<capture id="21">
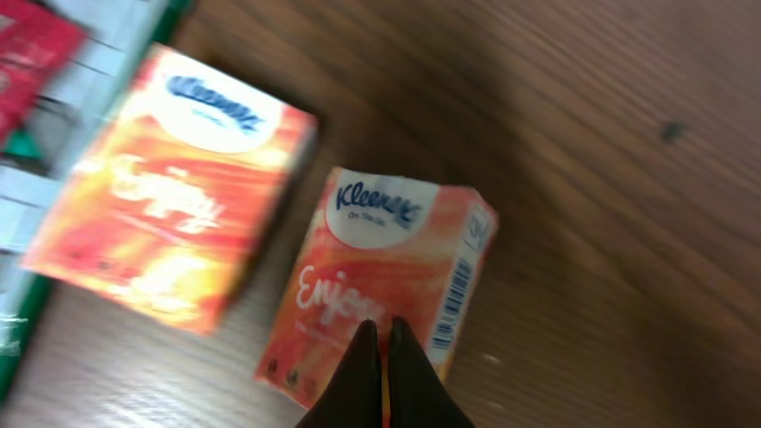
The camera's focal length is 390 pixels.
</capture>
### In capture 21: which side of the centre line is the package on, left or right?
left

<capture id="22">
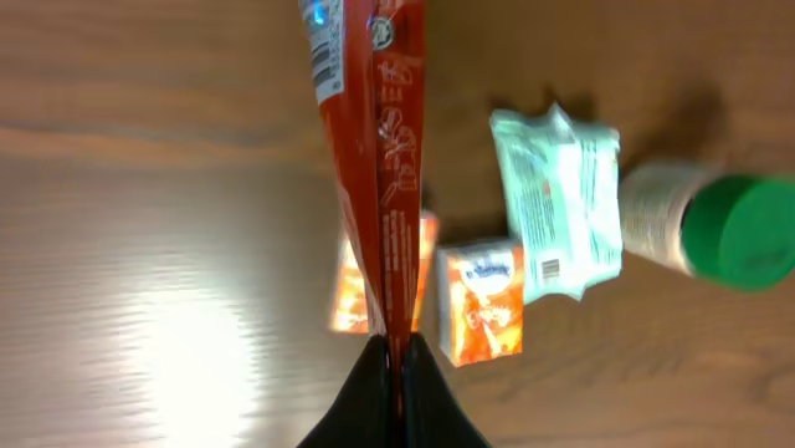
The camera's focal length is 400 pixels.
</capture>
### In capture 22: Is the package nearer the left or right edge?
right

